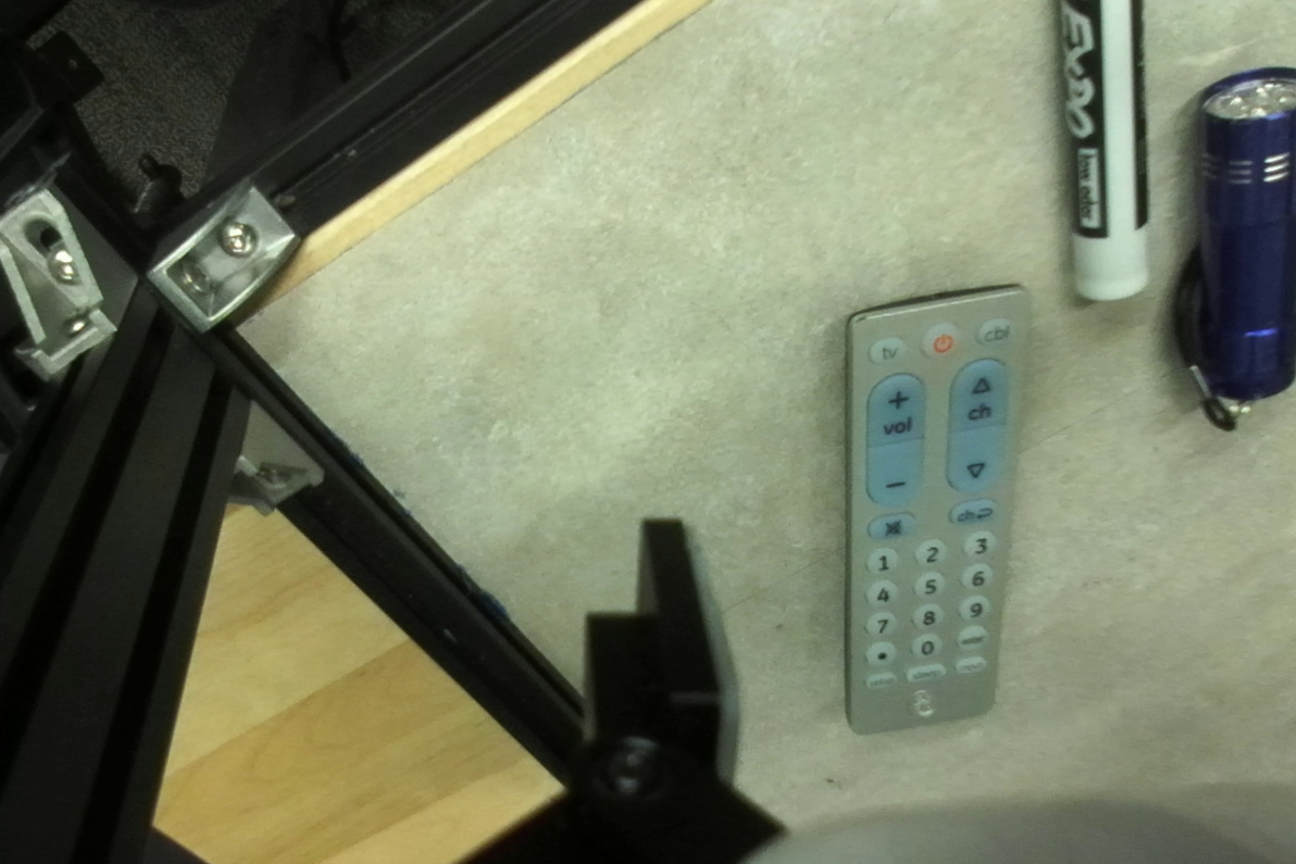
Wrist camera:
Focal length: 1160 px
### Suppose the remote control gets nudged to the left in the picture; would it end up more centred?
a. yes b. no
a

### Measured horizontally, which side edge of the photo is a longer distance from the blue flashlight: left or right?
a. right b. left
b

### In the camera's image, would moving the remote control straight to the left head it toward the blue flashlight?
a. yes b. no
b

